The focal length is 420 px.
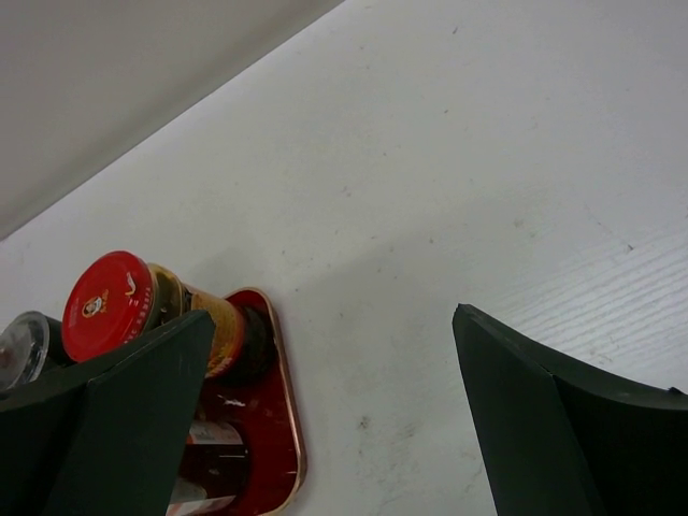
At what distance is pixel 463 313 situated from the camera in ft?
0.453

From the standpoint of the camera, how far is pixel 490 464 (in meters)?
0.113

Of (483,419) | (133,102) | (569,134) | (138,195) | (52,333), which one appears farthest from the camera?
(133,102)

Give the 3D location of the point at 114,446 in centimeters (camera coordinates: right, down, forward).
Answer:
(-4.8, 3.8, 8.7)

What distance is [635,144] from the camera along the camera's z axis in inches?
10.80

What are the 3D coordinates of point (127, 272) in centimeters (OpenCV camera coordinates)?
(-12.2, 0.6, 23.5)

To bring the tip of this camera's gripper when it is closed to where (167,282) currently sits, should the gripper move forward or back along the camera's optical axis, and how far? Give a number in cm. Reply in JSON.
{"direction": "forward", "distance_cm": 10.1}

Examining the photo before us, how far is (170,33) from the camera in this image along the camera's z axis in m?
0.485

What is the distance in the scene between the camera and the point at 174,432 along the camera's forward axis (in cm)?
11.5

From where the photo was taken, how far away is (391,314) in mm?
307

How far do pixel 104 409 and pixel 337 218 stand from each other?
0.289 metres

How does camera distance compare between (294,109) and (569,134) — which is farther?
(294,109)

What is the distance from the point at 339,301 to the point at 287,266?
0.208ft

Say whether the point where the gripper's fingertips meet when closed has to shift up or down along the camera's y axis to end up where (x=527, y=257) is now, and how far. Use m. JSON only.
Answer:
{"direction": "up", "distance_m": 0.022}

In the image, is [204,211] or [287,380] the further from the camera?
[204,211]

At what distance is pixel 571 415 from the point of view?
0.071 meters

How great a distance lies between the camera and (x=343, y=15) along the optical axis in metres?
0.463

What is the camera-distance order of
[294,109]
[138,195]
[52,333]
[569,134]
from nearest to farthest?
[52,333]
[569,134]
[294,109]
[138,195]

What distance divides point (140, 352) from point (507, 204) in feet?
0.864

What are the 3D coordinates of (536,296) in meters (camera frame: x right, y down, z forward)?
(0.121, 0.022, 0.267)

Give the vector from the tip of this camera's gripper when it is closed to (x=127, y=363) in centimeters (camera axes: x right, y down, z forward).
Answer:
(-4.4, 0.3, -5.6)

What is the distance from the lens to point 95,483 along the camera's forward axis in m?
0.080

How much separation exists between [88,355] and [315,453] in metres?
0.159

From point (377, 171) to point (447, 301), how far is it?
13.2cm

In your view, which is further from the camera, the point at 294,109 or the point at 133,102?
the point at 133,102

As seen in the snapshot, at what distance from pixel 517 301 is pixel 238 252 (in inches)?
9.82

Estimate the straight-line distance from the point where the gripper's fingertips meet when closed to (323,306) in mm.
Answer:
187
